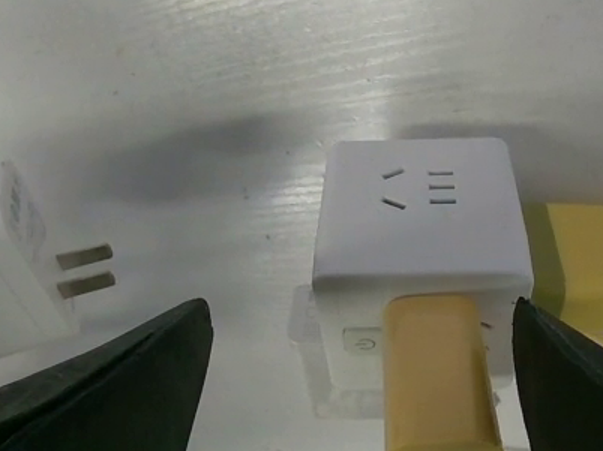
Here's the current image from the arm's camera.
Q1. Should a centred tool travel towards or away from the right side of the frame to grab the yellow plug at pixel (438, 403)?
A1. towards

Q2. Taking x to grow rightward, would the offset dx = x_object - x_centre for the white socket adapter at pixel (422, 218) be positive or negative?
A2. positive

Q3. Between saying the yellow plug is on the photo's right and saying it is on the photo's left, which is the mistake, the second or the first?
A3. the second

